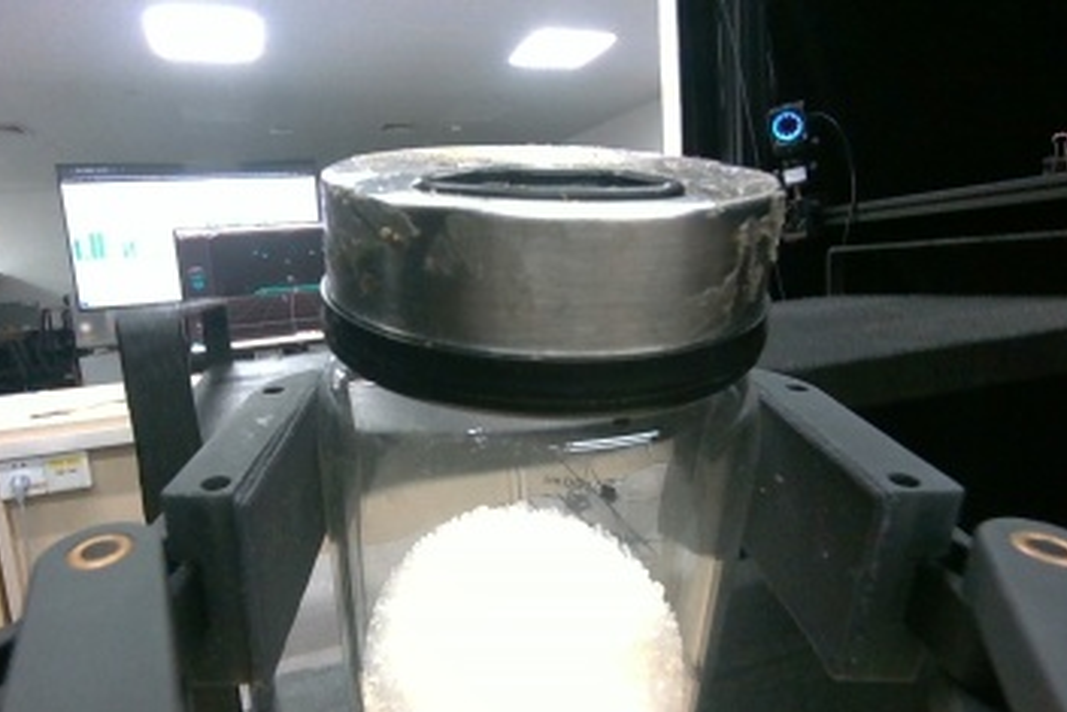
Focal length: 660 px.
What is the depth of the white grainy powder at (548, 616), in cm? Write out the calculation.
Actual size ≈ 3.7 cm
Edges: (374, 616), (671, 616)
Size in pixels = 671 − 374 = 297 px
Distance = focal length × actual size / size in pixels = 660 × 3.7 / 297 = 8.2 cm
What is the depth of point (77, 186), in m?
3.158
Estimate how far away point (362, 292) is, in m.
0.073
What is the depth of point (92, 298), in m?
3.259
